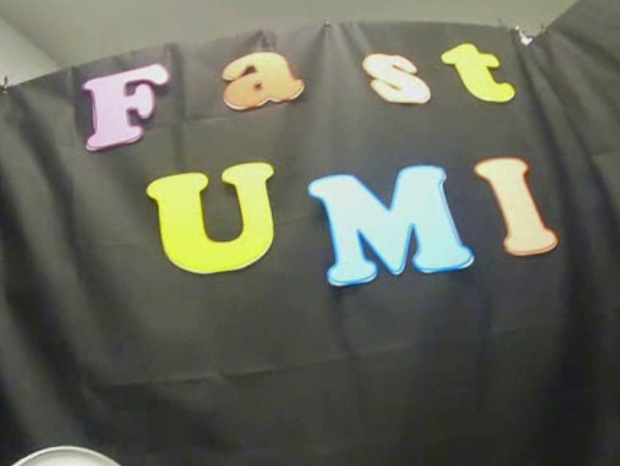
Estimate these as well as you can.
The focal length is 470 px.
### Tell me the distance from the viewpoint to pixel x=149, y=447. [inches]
~38.1 inches

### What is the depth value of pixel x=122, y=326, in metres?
~1.089 metres

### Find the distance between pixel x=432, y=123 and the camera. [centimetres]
~138.5 centimetres

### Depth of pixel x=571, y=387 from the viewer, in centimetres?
~108.2 centimetres

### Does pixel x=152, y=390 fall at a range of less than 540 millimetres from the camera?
No

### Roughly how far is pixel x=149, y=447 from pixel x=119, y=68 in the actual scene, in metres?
~1.413 metres

